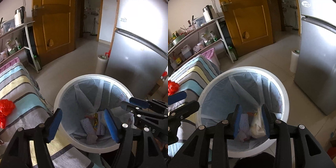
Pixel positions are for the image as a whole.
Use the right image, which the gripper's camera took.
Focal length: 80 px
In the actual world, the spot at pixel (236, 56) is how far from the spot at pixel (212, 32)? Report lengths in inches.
Roughly 22.1 inches in a straight line.
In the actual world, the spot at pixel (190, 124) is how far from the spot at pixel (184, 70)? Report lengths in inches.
Roughly 12.6 inches in a straight line.
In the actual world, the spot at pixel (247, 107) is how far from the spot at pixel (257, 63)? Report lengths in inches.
Roughly 32.0 inches in a straight line.
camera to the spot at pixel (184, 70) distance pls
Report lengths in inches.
Looks like 11.7 inches.
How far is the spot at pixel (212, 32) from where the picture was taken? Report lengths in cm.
Roughly 91.9 centimetres.
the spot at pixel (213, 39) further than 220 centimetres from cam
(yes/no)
no
